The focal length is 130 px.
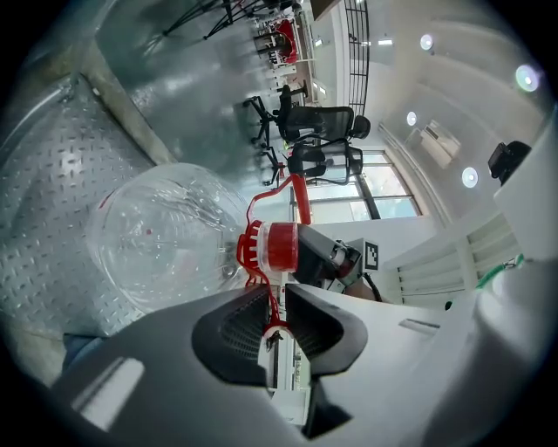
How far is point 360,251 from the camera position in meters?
0.219

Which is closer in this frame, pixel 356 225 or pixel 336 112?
pixel 336 112

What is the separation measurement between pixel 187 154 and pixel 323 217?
3832 mm

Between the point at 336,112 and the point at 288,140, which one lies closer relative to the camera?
the point at 336,112

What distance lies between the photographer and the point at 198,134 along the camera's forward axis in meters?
0.504

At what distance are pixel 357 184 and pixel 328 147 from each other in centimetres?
370.0

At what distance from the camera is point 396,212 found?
3351 millimetres

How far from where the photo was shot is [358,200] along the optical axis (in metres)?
3.874

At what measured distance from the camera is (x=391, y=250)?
265.6cm

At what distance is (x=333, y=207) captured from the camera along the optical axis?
396.5cm

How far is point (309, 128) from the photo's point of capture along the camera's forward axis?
1.115 m

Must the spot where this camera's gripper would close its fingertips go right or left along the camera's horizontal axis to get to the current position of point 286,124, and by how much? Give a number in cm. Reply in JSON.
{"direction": "right", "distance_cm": 6.3}

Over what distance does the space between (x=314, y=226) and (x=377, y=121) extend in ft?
20.095

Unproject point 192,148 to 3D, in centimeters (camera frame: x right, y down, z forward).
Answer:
(-38.4, -32.9, 48.1)

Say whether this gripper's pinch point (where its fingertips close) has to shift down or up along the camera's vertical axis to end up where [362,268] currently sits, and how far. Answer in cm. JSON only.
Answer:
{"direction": "down", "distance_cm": 2.7}

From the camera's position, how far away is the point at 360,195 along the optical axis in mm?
3937

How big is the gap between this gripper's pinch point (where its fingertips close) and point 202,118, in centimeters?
82.0

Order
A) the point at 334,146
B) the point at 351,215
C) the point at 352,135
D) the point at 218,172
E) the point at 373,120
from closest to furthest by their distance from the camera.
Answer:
the point at 218,172 < the point at 352,135 < the point at 334,146 < the point at 351,215 < the point at 373,120

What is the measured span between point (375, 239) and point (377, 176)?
276.3 centimetres

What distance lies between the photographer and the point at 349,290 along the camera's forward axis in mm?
214

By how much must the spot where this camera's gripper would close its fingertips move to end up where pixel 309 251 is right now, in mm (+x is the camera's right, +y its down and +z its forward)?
(46, -1, 121)

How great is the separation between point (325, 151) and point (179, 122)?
4.457 ft

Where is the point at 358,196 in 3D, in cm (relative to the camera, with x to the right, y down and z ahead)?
(263.9, -85.6, 393.4)

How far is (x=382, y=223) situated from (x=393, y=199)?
4.750ft

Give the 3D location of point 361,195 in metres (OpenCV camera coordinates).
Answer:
(2.750, -0.922, 3.938)

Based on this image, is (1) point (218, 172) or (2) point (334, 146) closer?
(1) point (218, 172)

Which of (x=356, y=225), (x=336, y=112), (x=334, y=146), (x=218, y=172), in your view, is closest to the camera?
(x=218, y=172)
